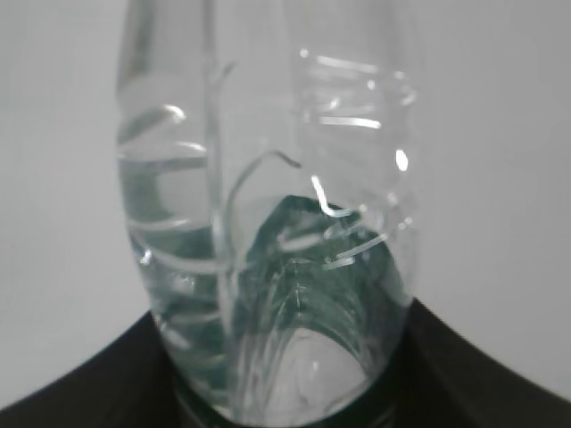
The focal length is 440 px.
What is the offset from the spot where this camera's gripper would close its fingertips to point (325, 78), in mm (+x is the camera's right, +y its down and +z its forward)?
(32, -123, 238)

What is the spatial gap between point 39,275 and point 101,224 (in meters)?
0.080

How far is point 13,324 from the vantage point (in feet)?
0.962

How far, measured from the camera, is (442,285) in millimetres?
465

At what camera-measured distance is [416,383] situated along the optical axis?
0.081 meters

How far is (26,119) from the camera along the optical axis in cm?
30.0

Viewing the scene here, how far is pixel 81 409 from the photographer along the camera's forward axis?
6.2 cm

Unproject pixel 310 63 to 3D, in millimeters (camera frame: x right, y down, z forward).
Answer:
(18, -109, 357)

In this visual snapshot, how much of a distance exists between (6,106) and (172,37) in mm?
134

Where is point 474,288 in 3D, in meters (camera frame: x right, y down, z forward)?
(0.195, 0.095, 0.461)

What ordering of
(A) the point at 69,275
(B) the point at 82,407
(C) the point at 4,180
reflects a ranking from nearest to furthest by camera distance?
(B) the point at 82,407
(C) the point at 4,180
(A) the point at 69,275

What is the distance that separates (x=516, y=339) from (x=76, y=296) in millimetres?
422

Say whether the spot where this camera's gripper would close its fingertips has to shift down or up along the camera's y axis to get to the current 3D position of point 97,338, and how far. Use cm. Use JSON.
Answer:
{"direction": "down", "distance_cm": 9.9}

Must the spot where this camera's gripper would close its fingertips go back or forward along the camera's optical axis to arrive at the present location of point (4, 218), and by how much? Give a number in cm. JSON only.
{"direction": "forward", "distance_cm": 16.4}

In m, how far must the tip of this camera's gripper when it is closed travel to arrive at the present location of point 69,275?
0.287

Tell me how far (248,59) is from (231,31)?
0.025 m

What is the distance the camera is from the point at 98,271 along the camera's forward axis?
388mm

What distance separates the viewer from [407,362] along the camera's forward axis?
0.086m

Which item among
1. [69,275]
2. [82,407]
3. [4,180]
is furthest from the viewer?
[69,275]

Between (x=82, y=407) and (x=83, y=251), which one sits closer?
(x=82, y=407)

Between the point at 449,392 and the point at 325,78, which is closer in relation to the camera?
the point at 449,392

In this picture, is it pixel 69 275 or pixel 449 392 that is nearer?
pixel 449 392

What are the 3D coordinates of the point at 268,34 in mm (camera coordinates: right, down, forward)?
(-15, -131, 352)

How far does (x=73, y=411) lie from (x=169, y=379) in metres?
0.026

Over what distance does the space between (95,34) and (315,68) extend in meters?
0.188

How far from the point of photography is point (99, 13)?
37.7 centimetres

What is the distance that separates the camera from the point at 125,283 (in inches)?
17.02
